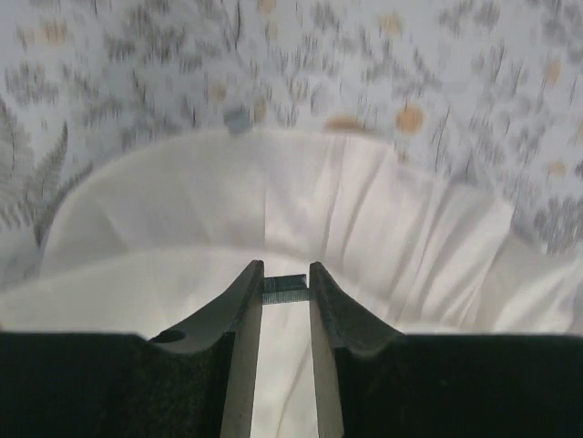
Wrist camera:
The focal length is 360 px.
(1) Please report the distance between the lens and point <312, 24>. (Unit: inches)
Solution: 9.3 in
(2) I want to know how far point <521, 144> is from the camera. (Unit: inches)
Solution: 11.3 in
(3) what is distance between point <272, 157> and point <312, 24>
(Unit: inches)
Solution: 3.7 in
(4) How far from the camera would you say point <64, 88> is (inches)?
Solution: 8.3 in
